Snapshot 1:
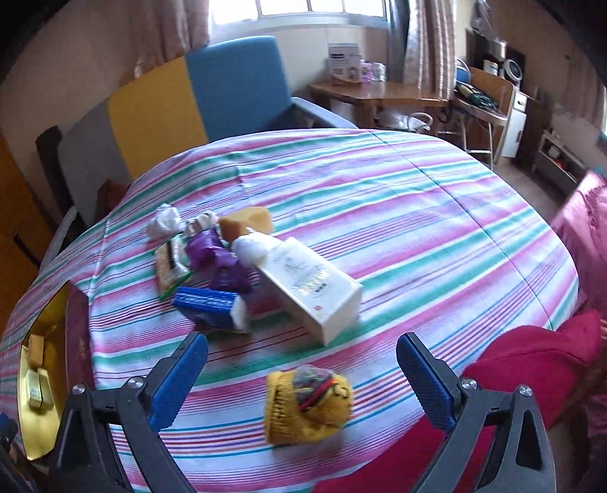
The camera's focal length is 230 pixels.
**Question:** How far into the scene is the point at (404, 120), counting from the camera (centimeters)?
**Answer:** The depth is 79.5 centimeters.

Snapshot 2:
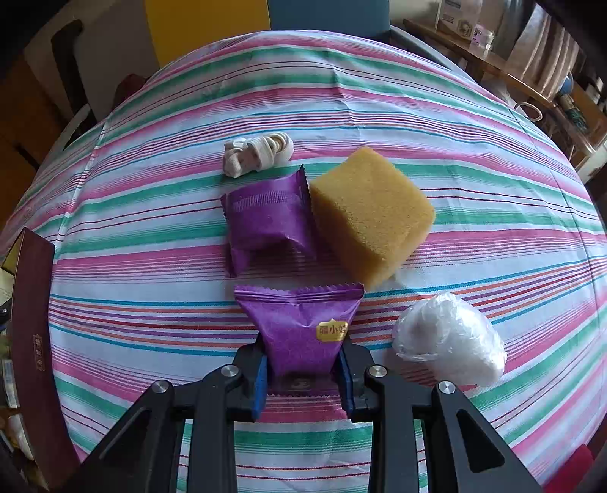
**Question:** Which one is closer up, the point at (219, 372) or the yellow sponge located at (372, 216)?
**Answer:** The point at (219, 372) is in front.

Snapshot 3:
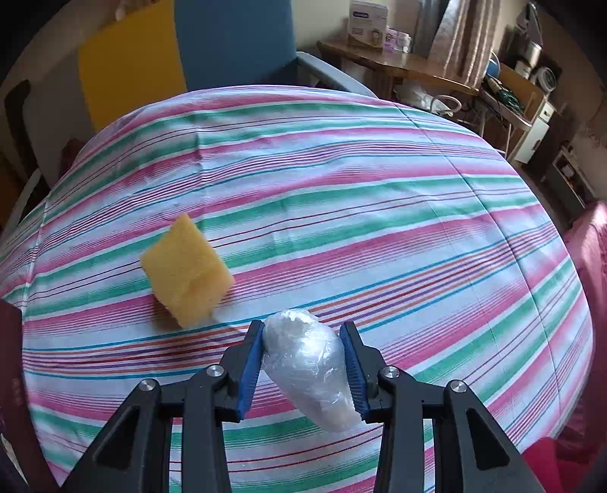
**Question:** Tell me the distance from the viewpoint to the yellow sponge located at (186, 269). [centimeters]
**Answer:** Somewhere near 14.5 centimeters.

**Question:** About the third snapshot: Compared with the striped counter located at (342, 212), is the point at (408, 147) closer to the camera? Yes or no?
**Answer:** No.

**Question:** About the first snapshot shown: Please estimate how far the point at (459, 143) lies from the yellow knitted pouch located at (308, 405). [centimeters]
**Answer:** ~183.3 centimeters

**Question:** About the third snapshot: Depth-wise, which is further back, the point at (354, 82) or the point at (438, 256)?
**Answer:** I'd go with the point at (354, 82).

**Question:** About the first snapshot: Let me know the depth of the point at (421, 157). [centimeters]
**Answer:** The camera is 42.0 centimeters from the point at (421, 157).

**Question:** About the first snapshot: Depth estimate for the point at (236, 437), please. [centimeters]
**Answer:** Maybe 16.6 centimeters.

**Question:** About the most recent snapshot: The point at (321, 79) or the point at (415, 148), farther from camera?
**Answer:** The point at (321, 79).

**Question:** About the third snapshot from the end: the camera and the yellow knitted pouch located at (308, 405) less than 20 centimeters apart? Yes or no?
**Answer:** Yes.

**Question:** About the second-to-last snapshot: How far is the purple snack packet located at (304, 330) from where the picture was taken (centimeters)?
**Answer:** About 9.2 centimeters.

